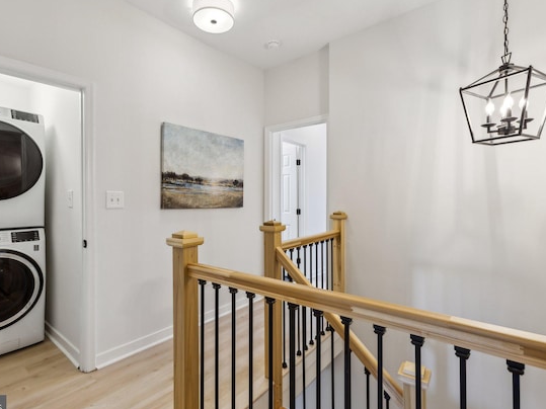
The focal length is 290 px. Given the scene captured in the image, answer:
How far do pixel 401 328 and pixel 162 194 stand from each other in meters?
2.02

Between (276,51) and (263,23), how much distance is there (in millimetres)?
498

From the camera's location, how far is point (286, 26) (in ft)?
8.37

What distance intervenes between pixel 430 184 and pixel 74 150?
108 inches

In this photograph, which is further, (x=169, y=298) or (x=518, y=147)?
(x=169, y=298)

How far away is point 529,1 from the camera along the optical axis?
1973 millimetres

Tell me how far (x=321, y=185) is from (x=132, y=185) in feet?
10.1

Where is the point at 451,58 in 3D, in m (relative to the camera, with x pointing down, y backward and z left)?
(-1.09, -2.24, -1.32)

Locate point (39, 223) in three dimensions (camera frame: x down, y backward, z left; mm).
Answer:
(155, -2337, 1933)

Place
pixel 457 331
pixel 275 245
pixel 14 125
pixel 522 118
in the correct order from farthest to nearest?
pixel 14 125 > pixel 275 245 > pixel 522 118 > pixel 457 331

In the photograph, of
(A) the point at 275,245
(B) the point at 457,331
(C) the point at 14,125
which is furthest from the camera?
(C) the point at 14,125

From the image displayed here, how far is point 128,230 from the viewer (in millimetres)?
2172

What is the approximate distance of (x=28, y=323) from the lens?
2.23 m

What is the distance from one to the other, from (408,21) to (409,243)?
1799 mm

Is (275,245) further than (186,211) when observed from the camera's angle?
No

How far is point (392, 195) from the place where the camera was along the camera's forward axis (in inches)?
98.7

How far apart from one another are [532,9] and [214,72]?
2.42 metres

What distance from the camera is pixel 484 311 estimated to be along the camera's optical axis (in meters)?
2.14

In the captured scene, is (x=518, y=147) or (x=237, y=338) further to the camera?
(x=237, y=338)

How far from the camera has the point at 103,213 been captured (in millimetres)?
2019

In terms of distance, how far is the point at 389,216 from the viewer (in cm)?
252

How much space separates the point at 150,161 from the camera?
231cm

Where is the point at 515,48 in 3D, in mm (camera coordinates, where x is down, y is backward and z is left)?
(-1048, -2028, -1616)
